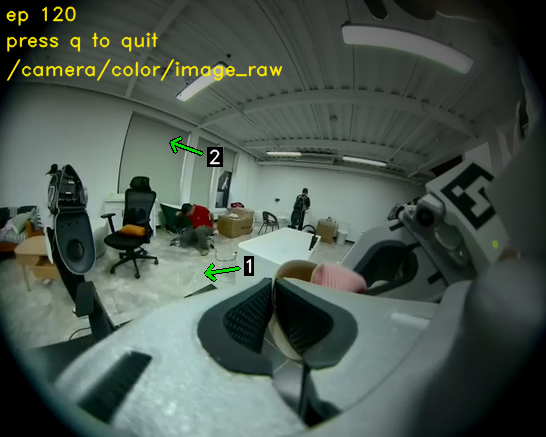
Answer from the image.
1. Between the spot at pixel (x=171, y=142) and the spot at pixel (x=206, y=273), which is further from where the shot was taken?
The spot at pixel (x=171, y=142).
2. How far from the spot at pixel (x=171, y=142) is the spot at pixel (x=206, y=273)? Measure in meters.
3.17 metres.
